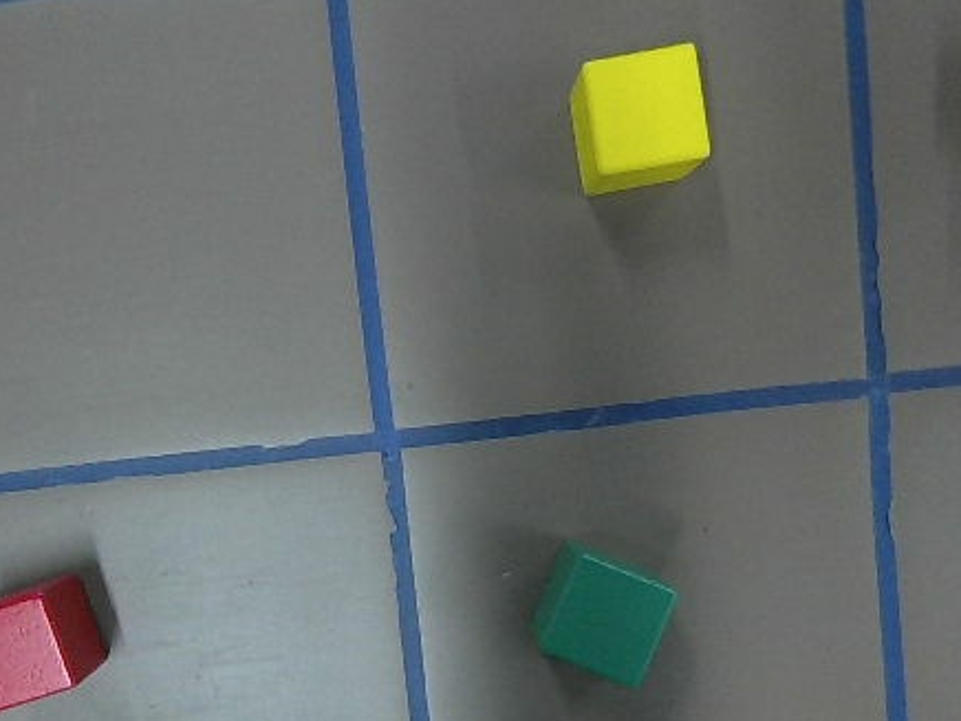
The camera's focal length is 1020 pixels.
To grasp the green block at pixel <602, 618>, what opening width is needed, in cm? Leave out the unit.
5.6

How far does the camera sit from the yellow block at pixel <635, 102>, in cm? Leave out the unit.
44.4

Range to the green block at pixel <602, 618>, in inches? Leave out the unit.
18.2

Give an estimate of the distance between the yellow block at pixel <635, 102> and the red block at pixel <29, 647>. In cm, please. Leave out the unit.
36.8

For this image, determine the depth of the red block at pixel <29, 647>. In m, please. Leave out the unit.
0.478

